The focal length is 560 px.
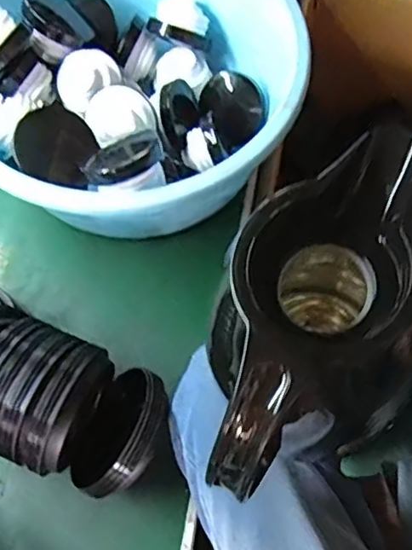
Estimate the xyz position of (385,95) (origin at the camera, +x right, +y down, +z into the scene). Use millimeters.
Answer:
(274, -264, 897)

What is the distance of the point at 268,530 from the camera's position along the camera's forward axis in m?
0.399

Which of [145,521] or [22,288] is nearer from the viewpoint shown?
[145,521]

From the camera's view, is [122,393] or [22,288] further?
[22,288]

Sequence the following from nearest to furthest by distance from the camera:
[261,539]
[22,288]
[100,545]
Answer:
[261,539] → [100,545] → [22,288]

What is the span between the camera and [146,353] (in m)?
0.620

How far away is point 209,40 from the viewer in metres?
0.735

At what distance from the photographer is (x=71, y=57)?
663mm

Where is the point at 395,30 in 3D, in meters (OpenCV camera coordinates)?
(0.268, -0.335, 0.845)

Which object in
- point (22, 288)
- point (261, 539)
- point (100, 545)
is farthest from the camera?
point (22, 288)

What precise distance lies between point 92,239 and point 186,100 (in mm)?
198

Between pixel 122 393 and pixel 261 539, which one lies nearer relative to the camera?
pixel 261 539

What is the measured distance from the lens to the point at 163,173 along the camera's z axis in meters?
0.591

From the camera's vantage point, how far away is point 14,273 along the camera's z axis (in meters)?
0.637

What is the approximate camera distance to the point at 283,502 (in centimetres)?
39.6

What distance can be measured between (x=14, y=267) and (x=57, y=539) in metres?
0.300

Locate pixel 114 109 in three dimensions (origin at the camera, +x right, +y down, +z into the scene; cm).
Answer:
(-9.4, -16.5, 61.6)

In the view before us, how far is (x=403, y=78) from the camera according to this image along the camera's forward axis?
0.882 m

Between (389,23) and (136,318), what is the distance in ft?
1.830

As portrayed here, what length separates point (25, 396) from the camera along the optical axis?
473mm

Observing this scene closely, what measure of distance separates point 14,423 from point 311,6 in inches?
27.12

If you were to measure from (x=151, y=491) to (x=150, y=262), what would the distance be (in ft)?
0.866

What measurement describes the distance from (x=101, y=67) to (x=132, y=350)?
1.006ft
